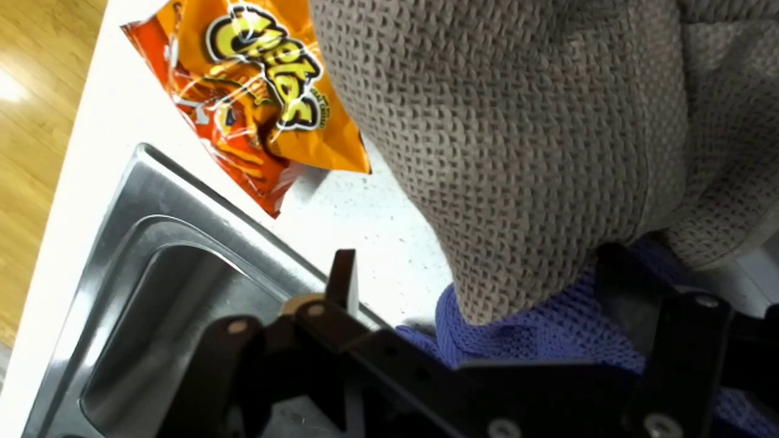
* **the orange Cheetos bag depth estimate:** 18.8 cm
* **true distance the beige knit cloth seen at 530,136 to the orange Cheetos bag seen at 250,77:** 12.0 cm
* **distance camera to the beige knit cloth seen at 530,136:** 13.7 cm
